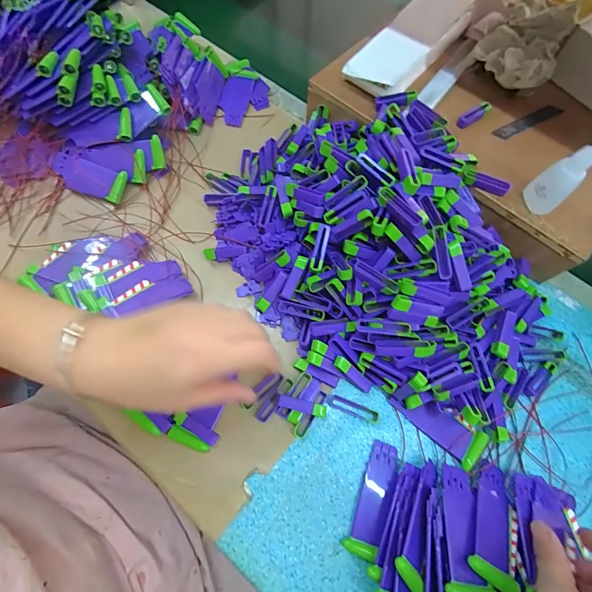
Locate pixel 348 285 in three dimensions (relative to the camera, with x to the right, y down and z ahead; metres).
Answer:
(0.049, -0.009, 0.303)

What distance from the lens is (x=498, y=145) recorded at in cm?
36.0

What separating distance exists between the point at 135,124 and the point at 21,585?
42.4cm

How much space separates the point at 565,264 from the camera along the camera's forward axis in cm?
33.1

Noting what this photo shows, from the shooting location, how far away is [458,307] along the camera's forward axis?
307mm

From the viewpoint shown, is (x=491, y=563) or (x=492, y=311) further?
(x=492, y=311)

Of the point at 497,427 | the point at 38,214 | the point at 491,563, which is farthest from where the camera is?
the point at 38,214

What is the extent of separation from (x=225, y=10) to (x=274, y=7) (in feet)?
0.450

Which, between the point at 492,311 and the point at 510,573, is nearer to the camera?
the point at 510,573

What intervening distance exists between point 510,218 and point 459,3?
0.280 metres

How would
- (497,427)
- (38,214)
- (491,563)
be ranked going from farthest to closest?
(38,214)
(497,427)
(491,563)

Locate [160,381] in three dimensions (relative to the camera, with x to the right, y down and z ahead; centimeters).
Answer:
(-8.9, 5.7, 21.3)

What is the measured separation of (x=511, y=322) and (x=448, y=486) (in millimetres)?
164

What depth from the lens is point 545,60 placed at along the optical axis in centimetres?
35.5

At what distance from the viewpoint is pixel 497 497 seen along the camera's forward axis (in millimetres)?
279

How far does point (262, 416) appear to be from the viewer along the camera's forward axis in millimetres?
303

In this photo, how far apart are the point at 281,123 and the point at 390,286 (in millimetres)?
284

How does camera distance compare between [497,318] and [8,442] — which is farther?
[8,442]

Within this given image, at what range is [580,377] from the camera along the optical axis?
12.92 inches

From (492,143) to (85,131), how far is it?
46.5cm

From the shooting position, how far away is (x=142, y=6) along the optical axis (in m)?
0.515

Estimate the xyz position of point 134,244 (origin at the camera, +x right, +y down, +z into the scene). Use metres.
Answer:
(-0.175, -0.056, 0.350)

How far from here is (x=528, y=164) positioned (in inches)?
13.63
